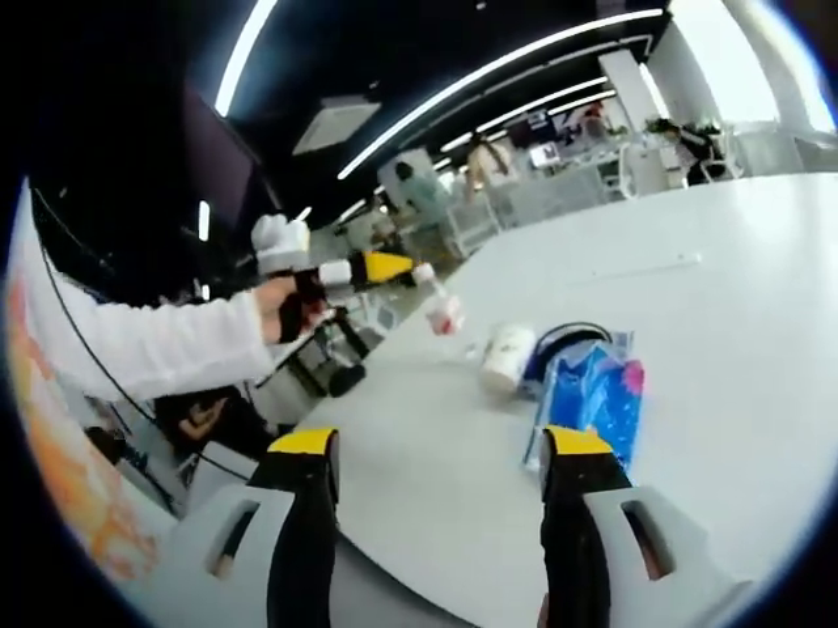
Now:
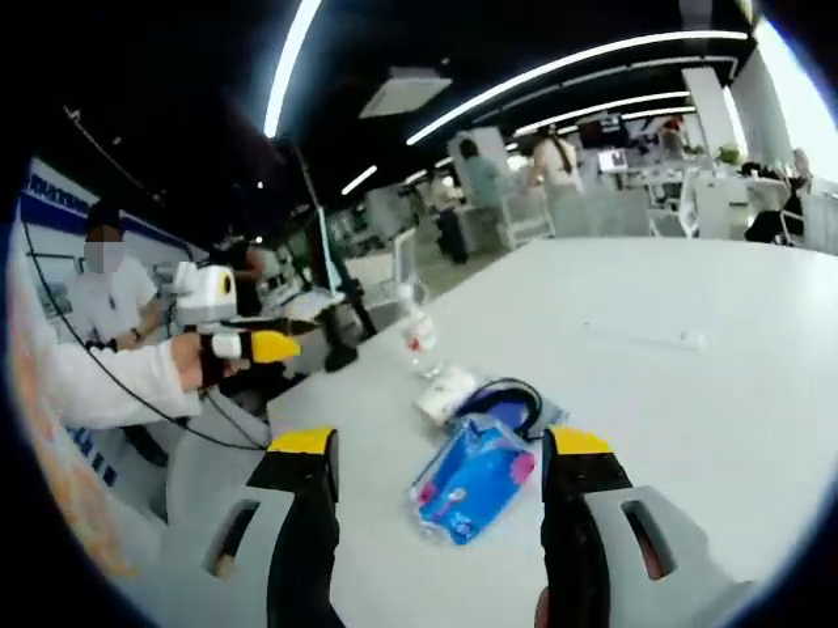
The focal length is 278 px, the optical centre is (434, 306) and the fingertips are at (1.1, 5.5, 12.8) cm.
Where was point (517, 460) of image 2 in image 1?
[626, 374]
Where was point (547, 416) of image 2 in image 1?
[616, 343]
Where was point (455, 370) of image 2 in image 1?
[514, 329]
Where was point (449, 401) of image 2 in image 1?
[520, 358]
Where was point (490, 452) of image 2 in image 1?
[599, 377]
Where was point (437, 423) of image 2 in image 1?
[514, 385]
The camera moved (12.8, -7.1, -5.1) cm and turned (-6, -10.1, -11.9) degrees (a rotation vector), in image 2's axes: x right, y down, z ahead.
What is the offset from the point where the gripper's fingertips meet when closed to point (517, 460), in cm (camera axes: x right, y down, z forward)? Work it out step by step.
In image 1: (626, 374)
Lens distortion: too large to triangulate
Estimated depth ≈ 24.7 cm
Right of the camera ≈ 8.6 cm
Down from the camera ≈ 16.0 cm
Offset = (right, down, depth) - fingertips = (8.6, 16.0, 24.7) - (1.1, 5.5, 12.8) = (7.5, 10.5, 11.9) cm
Between the fingers? no
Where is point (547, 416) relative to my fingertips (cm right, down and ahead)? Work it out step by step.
In image 1: (616, 343)
Lens distortion: too large to triangulate
Estimated depth ≈ 31.6 cm
Right of the camera ≈ 14.7 cm
Down from the camera ≈ 14.3 cm
Offset = (right, down, depth) - fingertips = (14.7, 14.3, 31.6) - (1.1, 5.5, 12.8) = (13.6, 8.8, 18.8) cm
Between the fingers? no
